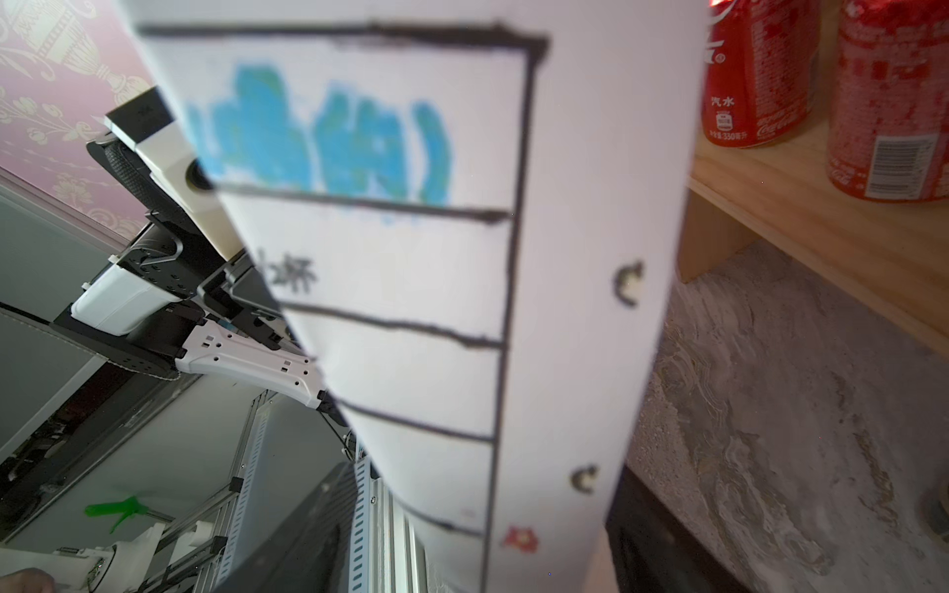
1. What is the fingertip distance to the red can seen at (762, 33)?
about 270 millimeters
